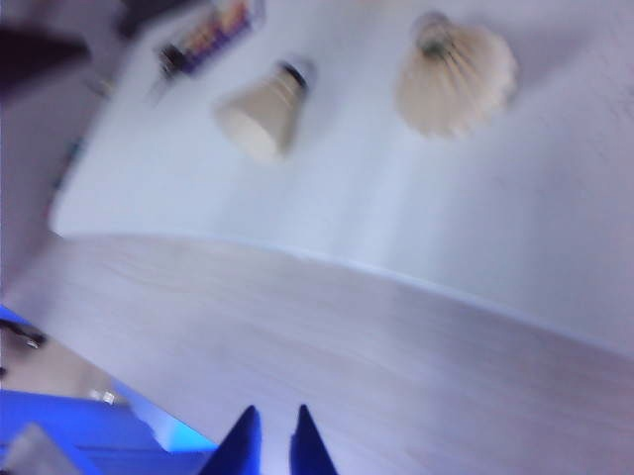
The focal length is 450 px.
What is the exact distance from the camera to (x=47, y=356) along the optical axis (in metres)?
1.636

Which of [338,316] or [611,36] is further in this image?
[338,316]

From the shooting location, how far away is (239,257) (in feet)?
1.398

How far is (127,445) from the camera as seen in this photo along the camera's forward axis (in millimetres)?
875

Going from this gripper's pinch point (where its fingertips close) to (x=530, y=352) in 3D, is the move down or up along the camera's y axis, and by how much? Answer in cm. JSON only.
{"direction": "down", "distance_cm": 2.7}

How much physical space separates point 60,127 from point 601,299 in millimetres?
781

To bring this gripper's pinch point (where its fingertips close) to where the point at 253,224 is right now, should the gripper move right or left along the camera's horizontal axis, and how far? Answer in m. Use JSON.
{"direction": "left", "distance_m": 0.044}

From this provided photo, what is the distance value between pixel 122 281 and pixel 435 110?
0.428 m

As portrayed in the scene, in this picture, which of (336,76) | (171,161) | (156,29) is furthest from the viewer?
(156,29)

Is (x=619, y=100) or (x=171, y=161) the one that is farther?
(x=171, y=161)

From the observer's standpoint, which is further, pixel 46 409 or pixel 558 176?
pixel 46 409

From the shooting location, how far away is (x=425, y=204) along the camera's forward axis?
25.6 centimetres

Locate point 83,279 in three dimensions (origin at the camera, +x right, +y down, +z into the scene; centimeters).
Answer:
(-31.8, 5.8, 60.2)

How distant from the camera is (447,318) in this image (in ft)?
0.932

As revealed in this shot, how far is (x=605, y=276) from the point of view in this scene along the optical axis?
18.9cm

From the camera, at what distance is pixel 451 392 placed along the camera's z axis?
0.874 ft

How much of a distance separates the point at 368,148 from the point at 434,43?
0.252 feet

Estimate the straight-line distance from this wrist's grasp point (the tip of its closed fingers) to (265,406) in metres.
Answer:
0.266

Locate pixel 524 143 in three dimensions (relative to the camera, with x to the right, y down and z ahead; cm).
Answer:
(10.4, -4.7, 23.3)

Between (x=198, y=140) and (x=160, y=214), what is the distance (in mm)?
81

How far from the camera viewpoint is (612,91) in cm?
21.6

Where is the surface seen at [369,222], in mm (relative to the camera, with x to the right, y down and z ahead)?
(29, -8, 275)

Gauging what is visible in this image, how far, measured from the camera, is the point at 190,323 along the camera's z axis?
0.433 metres

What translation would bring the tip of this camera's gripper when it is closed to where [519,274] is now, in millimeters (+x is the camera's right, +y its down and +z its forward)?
(101, -19, 115)

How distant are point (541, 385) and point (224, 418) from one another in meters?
0.240

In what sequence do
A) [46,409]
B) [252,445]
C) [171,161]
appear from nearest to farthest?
[252,445], [171,161], [46,409]

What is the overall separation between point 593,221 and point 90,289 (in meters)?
0.569
